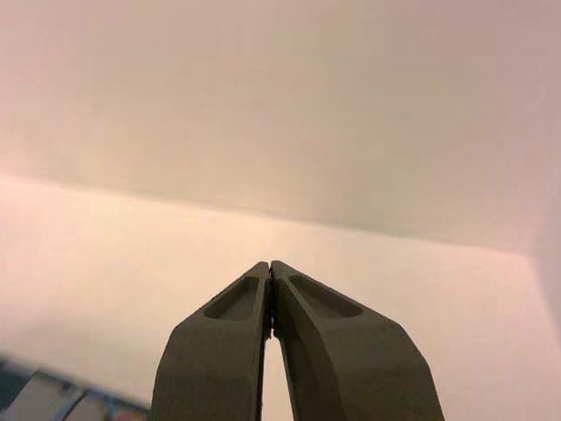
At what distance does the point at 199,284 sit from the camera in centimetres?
56.5

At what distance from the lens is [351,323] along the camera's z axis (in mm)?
87

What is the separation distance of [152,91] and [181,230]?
0.781ft

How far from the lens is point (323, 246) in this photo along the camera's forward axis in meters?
0.633

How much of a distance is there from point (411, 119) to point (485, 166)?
0.128m

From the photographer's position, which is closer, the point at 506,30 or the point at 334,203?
the point at 506,30

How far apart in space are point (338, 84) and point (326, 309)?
1.544 feet

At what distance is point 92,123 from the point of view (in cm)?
63.5

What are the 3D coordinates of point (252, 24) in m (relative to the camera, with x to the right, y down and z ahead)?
(-0.038, -0.247, 0.488)

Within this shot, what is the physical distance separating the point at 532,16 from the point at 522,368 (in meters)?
0.418

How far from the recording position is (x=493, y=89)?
48.8cm

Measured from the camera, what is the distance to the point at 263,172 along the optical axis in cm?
62.9

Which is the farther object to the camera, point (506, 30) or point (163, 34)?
point (163, 34)

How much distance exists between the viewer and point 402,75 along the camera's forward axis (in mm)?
496

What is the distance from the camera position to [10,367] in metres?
0.369

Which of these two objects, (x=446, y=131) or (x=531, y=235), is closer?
(x=446, y=131)

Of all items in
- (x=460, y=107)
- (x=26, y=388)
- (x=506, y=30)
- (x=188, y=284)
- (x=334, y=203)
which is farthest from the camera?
(x=334, y=203)

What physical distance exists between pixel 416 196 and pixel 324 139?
0.566 ft

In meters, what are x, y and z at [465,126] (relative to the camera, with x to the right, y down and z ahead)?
(0.248, -0.113, 0.521)

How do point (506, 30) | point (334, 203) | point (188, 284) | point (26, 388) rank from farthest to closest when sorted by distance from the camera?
point (334, 203) > point (188, 284) > point (506, 30) > point (26, 388)

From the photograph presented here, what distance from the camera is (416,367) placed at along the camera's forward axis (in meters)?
0.073

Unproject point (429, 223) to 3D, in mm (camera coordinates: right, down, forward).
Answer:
(239, 21, 626)

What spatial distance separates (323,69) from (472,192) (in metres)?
0.289
